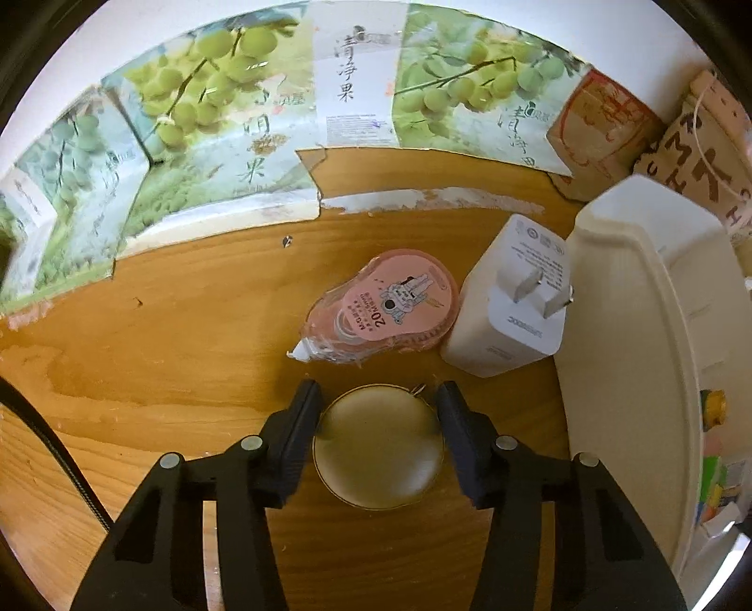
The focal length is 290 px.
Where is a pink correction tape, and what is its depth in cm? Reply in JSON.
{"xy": [400, 302], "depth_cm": 12.5}
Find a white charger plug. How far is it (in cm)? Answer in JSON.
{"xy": [515, 295], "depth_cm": 8.9}
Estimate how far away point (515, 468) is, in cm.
6.3
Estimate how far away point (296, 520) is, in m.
0.105
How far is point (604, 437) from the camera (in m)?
0.092
